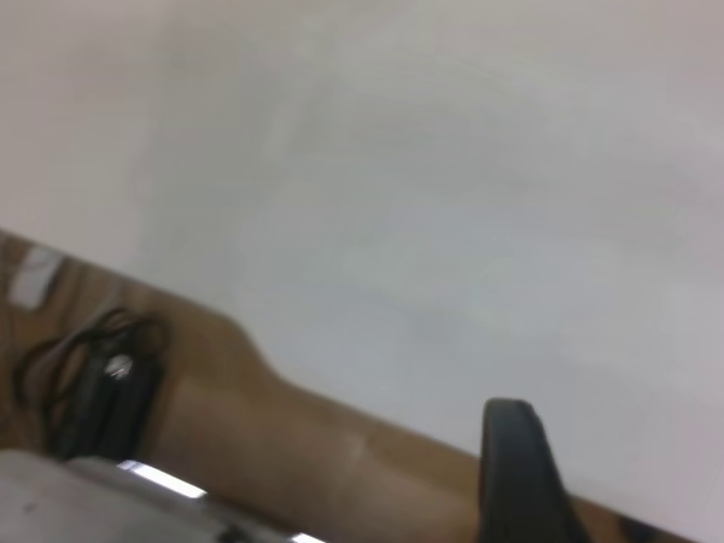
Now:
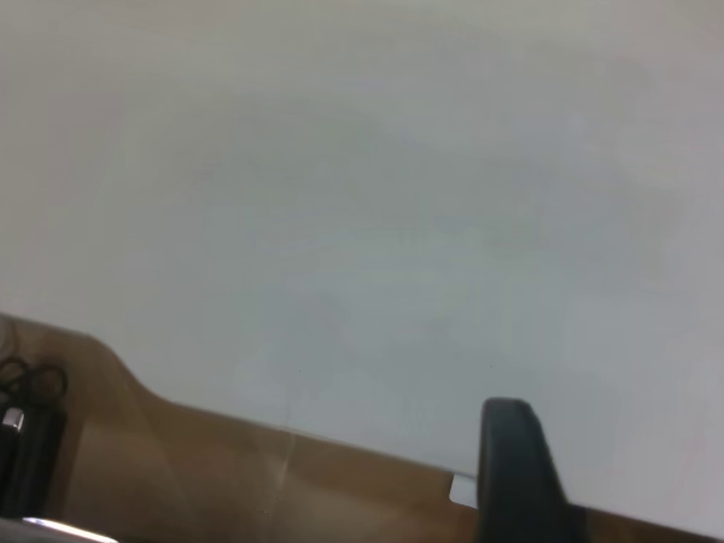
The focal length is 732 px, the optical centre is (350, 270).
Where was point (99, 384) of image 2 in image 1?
[197, 343]
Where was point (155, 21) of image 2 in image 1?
[305, 22]
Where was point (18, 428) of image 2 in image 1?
[122, 376]
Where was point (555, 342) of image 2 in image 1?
[669, 373]
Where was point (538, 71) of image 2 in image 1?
[680, 100]
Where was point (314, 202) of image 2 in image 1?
[440, 210]
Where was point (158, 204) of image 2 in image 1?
[294, 199]
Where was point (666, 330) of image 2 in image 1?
out of view
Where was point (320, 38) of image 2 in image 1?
[461, 49]
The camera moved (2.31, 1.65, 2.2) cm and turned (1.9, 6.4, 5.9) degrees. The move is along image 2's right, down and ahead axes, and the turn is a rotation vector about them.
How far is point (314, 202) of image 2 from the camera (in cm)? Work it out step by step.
Match in image 1: (440, 210)
Lens distortion: small
Without the rotation = (440, 210) rotated by (-1.9, -6.4, -5.9) degrees = (352, 230)
Shift in x = 352 - 314 = 38 px
Pixels from centre = 352 - 350 = 2 px
Depth = (focal length * move right - pixels from centre * move ahead) / shift = (732 * 2.31 - 2 * 2.2) / 38 = (1690.92 - 4.4) / 38 = 1686.52 / 38 = 44.4 cm
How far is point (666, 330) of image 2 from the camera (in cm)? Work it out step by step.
Match in image 1: out of view, so can't triangulate
Estimated depth ≈ 41.2 cm
